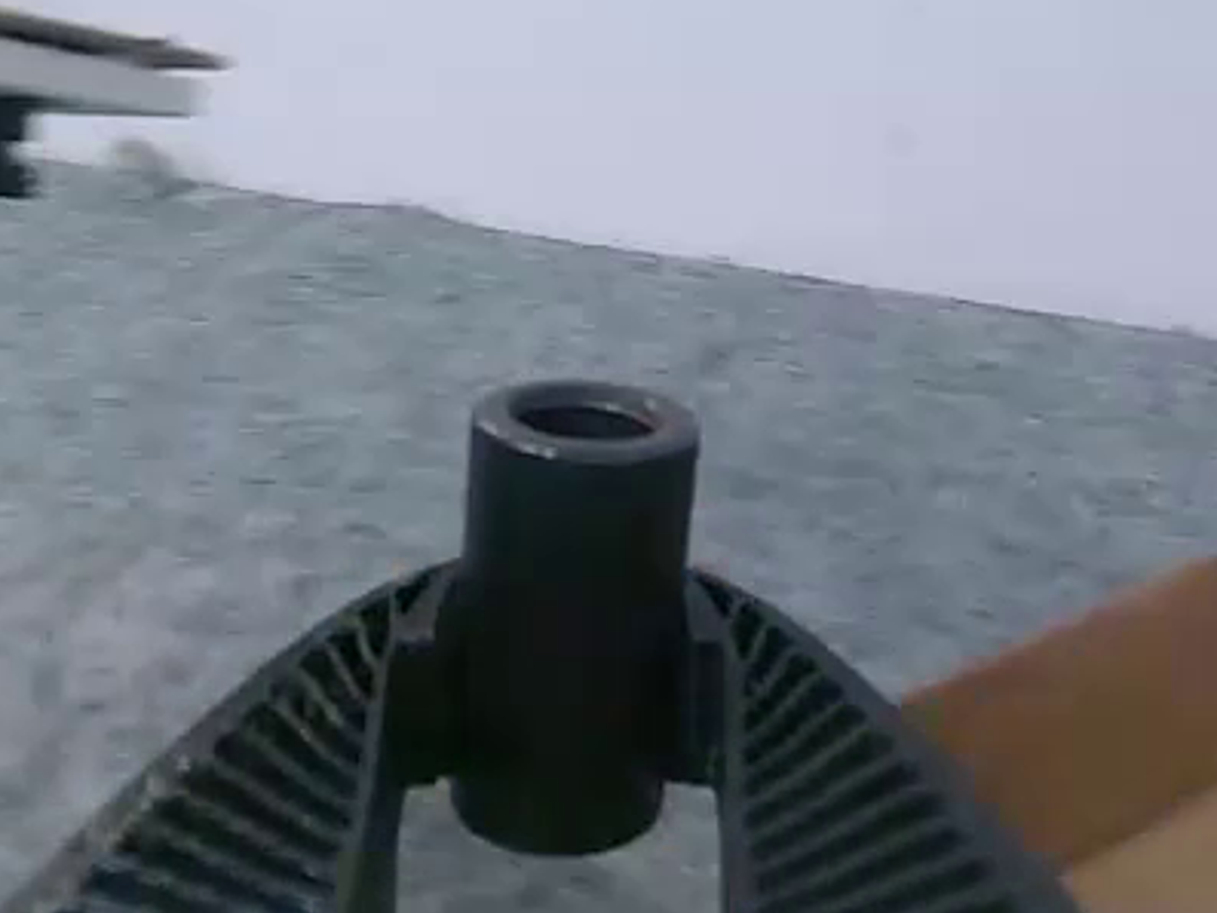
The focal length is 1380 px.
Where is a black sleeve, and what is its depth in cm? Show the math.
Location: (571, 605)
Edges: (447, 595), (688, 639)
Size in pixels = sqrt((688 - 447)^2 + (639 - 595)^2) = 245 px
Physical size: about 2.2 cm
Distance from the camera = focal length * physical size / size in pixels = 1380 * 2.2 / 245 = 12.4 cm
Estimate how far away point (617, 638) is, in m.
0.118
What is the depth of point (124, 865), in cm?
8.6
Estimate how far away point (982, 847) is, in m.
0.089
